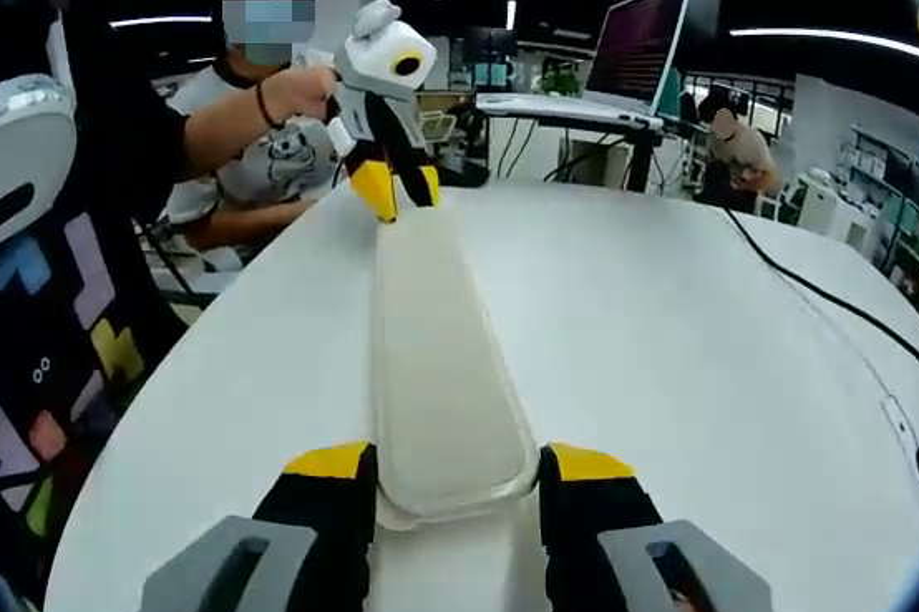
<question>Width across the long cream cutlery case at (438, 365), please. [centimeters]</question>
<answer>~5.6 centimeters.</answer>
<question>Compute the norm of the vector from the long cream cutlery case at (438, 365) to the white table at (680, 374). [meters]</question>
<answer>~0.147 meters.</answer>
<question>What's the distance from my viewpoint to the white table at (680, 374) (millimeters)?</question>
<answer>~176 millimeters.</answer>
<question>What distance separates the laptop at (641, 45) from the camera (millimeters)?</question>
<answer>~403 millimeters.</answer>
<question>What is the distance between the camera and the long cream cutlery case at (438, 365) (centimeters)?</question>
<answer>~14.0 centimeters.</answer>
